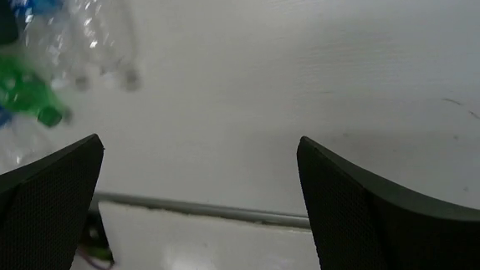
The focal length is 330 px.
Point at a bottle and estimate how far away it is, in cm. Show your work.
Pixel: (17, 89)
Endpoints: (4, 107), (34, 74)
Size in the image = √((34 − 4)² + (107 − 74)²) = 45 px
Actual size ≈ 6.6 cm
Depth = focal length × actual size ÷ size in the image = 330 × 6.6 ÷ 45 = 48.4 cm
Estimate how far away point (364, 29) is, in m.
0.319
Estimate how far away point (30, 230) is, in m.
0.091
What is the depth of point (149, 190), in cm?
49.9
